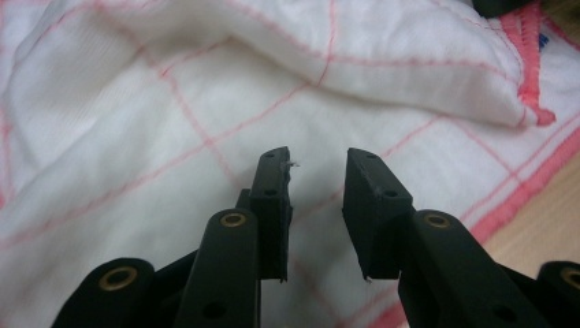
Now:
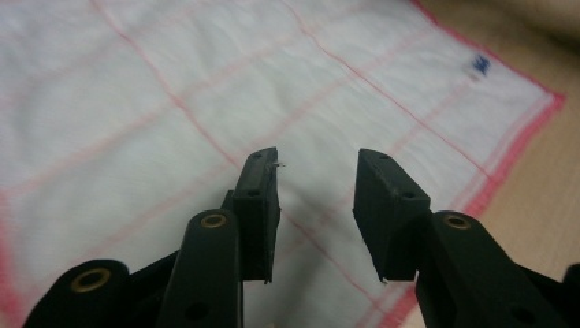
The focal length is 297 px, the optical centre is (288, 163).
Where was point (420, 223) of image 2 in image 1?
on the gripper
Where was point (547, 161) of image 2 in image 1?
out of view
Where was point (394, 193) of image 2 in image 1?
on the gripper
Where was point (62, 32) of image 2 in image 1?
out of view
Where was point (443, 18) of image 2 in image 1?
out of view
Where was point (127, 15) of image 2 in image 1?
out of view
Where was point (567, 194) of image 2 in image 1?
out of view
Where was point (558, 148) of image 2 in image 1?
out of view
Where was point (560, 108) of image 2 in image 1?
out of view
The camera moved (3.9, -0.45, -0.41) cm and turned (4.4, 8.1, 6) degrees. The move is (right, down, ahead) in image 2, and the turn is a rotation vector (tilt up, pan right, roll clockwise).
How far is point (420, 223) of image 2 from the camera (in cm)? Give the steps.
Same point in image 1: it moves with the camera, so can't triangulate
Estimated depth ≈ 6.8 cm
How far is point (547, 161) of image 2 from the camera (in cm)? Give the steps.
Same point in image 1: out of view, so can't triangulate
Estimated depth ≈ 16.4 cm
